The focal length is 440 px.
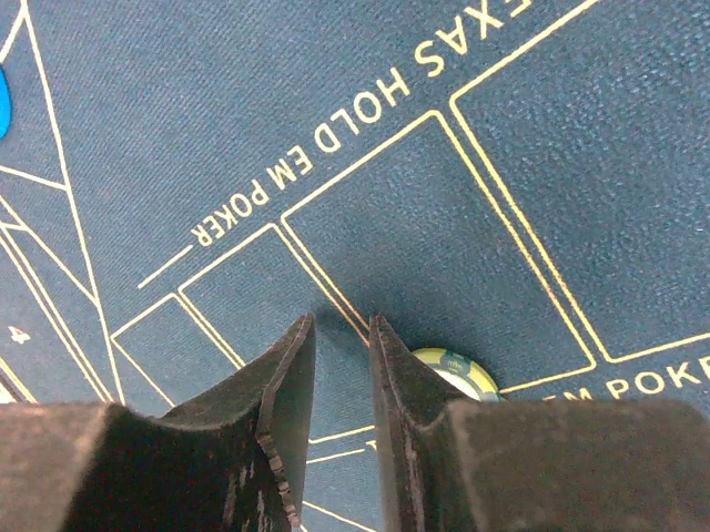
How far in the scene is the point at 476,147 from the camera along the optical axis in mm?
110

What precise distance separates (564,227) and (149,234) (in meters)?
0.143

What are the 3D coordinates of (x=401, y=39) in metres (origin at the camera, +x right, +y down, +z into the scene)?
(0.010, -0.055, 0.104)

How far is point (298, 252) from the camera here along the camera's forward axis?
14.5 cm

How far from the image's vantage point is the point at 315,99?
11.8 centimetres

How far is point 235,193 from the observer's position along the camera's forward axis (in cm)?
14.2

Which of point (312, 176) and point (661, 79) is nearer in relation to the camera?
point (661, 79)

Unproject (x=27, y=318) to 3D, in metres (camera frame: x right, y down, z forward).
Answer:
(-0.175, 0.026, 0.226)

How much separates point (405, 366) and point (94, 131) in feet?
0.442

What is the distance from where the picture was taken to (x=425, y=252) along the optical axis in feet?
0.424

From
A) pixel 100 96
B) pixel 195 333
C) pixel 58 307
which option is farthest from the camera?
pixel 58 307

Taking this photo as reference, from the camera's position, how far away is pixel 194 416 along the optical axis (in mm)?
69

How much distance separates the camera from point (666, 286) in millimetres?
111

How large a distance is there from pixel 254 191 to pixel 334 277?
3.8 cm

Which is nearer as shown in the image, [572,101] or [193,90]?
[572,101]

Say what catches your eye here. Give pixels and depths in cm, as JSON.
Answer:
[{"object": "green-rimmed chip", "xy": [455, 371], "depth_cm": 13.9}]

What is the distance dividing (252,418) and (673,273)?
10.7 centimetres

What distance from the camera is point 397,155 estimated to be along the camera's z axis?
11.8cm
